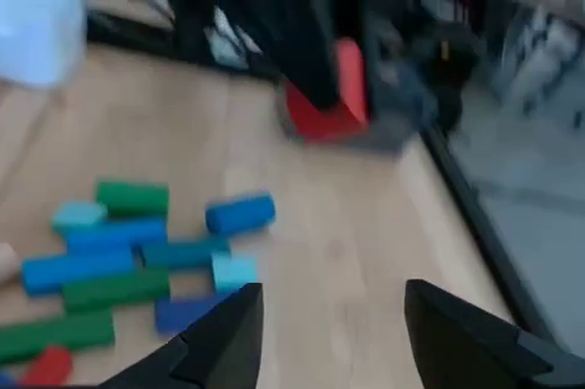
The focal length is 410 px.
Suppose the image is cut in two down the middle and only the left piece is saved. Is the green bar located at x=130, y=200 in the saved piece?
yes
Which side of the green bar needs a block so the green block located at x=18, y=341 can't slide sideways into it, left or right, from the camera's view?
left
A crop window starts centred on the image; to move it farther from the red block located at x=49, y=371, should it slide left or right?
right
